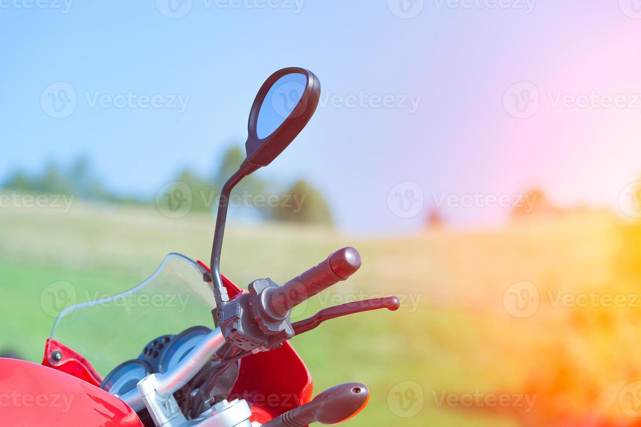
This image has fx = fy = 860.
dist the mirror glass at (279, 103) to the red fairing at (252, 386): 45.1 centimeters
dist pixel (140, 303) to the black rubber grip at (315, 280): 46.5 centimeters
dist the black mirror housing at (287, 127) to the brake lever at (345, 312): 25.7 centimeters
